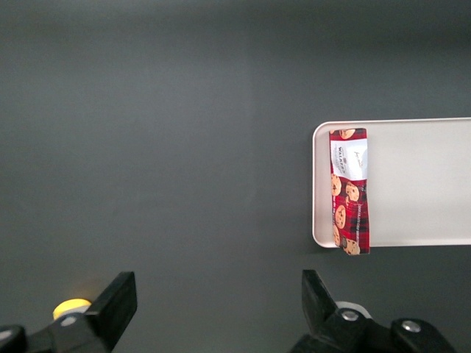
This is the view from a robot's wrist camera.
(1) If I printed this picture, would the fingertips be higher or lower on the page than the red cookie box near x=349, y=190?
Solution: Lower
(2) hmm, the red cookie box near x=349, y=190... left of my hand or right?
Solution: Right
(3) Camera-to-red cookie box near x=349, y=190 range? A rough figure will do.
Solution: 531 millimeters
